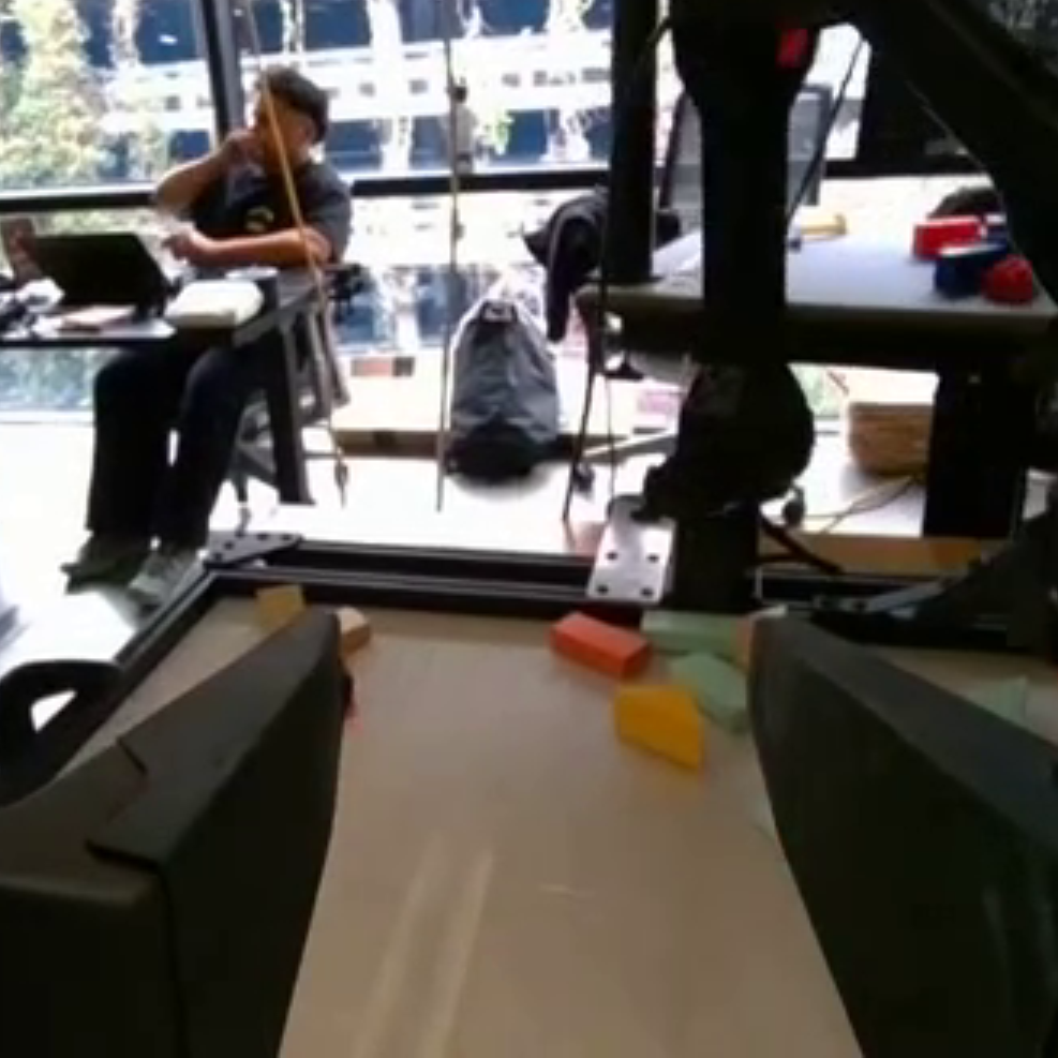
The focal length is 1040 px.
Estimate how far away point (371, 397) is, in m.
3.53
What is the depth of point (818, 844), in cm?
8.9
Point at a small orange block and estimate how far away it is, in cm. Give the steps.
Location: (590, 641)
Opposite edges: (551, 628), (645, 662)
Size in pixels = sqrt((645 - 551)^2 + (662 - 628)^2) = 100 px
Real size: about 6.5 cm
Depth = focal length * real size / size in pixels = 1040 * 6.5 / 100 = 67.6 cm
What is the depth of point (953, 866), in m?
0.07
